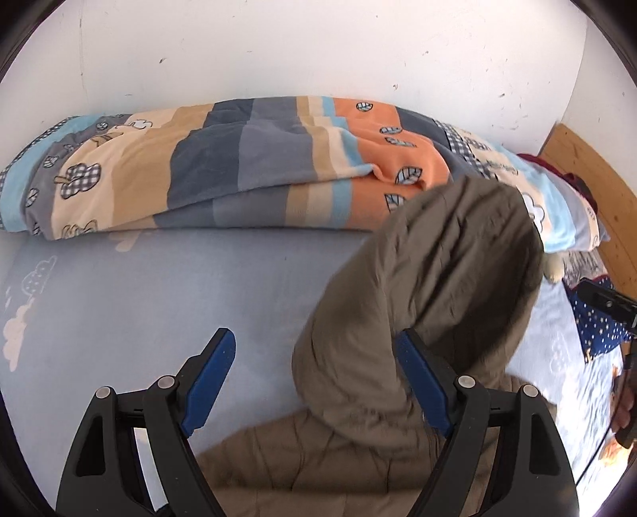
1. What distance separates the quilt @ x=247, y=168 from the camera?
31.6 cm.
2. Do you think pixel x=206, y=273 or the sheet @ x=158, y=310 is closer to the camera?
The sheet @ x=158, y=310.
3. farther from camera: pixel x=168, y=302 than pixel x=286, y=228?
No.
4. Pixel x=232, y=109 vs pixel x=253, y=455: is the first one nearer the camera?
No.
